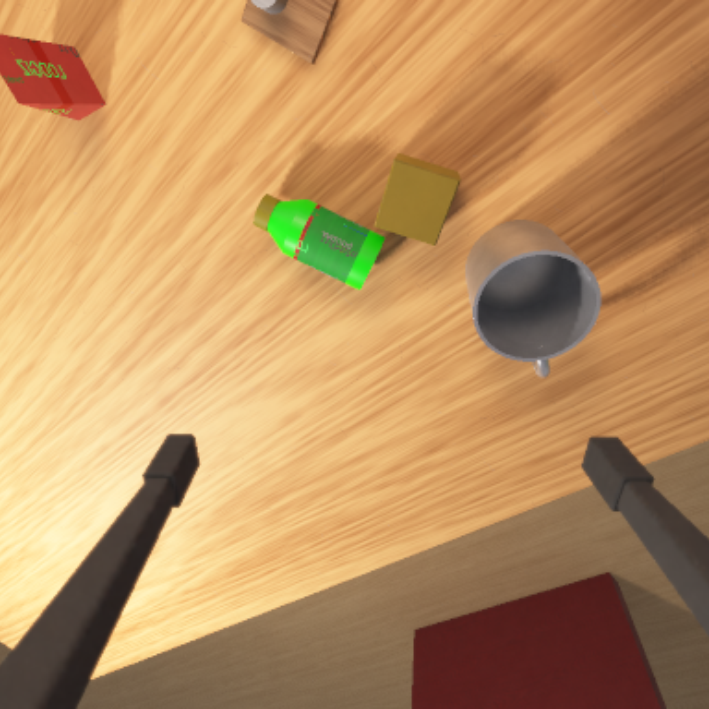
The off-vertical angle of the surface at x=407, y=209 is 90 degrees.
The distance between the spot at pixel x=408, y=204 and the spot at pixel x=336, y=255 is 7.3 cm.
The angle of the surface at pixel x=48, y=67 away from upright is 0 degrees.
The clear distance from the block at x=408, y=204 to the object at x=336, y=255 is 1.2 cm.
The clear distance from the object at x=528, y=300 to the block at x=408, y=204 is 3.7 cm.
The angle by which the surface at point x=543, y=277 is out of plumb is 90 degrees.
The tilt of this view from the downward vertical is 30 degrees.
